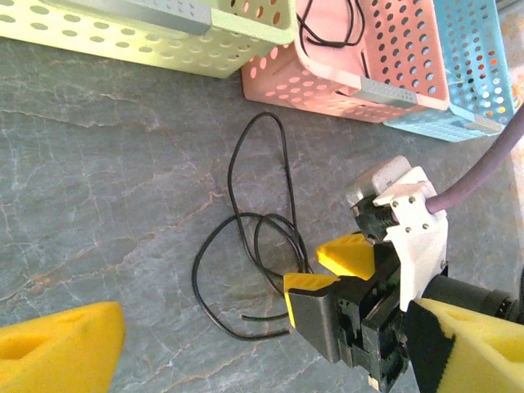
How far would the fingers have to move in a straight line to touch the green plastic basket at 206,37?
6 inches, roughly.
For the next grasp on the pink basket at 324,81, shift left or shift right?
I'd say right.
Is the pink basket at 324,81 higher or lower than the gripper's aim point in the wrist camera, and by what distance?
Move 2 inches up.
What is the forward (approach-axis) distance from the jaw tips to the pink basket at 324,81?
I'd say 7 inches.
